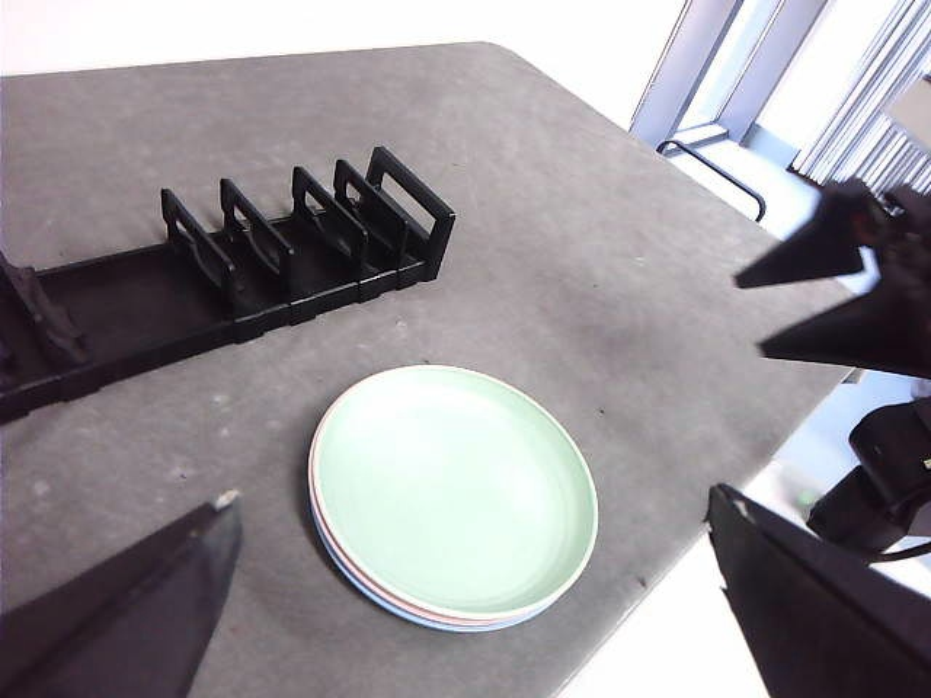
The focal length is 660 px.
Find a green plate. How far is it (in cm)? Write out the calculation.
Pixel: (453, 487)
Edge pixels: (326, 415), (582, 568)
Size in the image = √((582 − 326)² + (568 − 415)²) = 298 px
Actual size ≈ 20.7 cm
Depth = focal length × actual size ÷ size in the image = 660 × 20.7 ÷ 298 = 45.8 cm
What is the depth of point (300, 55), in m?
0.919
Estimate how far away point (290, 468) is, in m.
0.468
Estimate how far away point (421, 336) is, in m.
0.602
